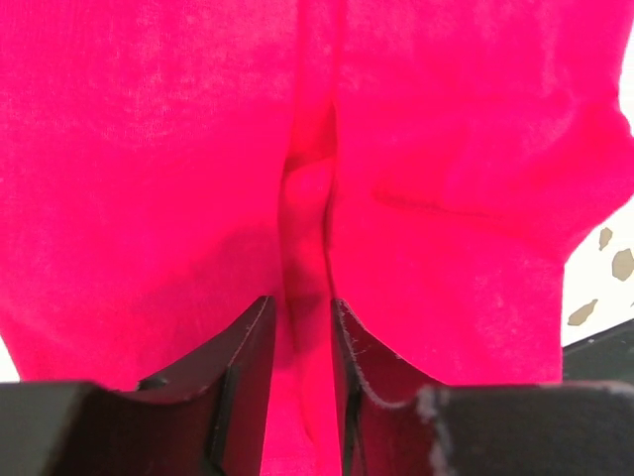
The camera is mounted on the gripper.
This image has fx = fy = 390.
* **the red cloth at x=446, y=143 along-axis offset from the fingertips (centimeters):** 4
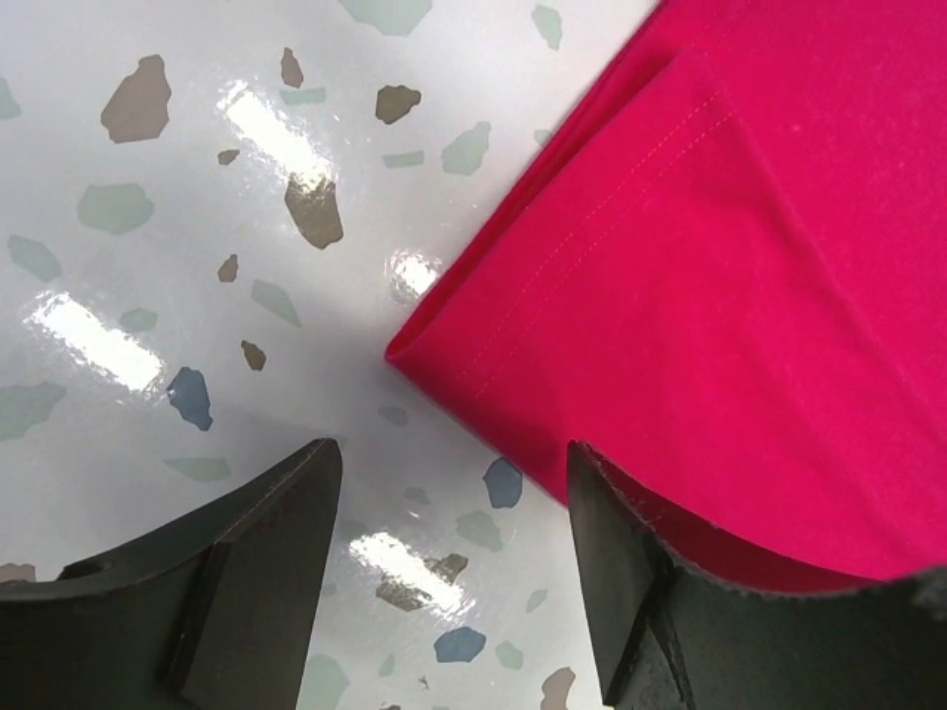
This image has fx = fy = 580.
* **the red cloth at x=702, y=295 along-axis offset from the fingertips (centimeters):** 5
